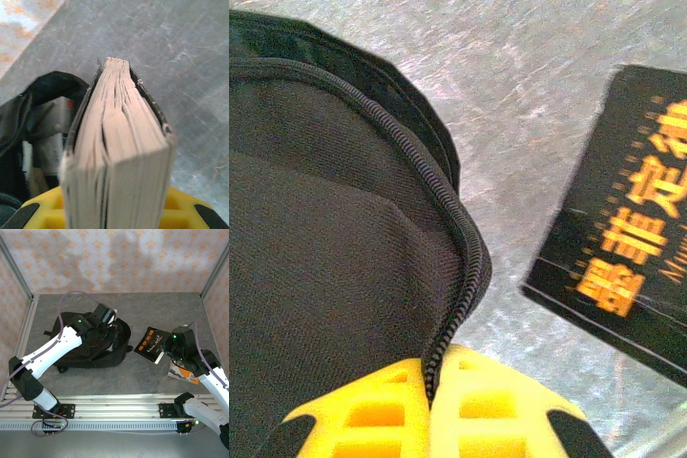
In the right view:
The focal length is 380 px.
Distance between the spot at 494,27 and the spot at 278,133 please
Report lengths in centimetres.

26.5 cm

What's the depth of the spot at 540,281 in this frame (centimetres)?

23.9 cm

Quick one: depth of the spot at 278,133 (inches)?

8.6 in

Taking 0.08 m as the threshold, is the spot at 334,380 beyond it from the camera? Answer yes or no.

yes

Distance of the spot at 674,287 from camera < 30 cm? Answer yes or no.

yes

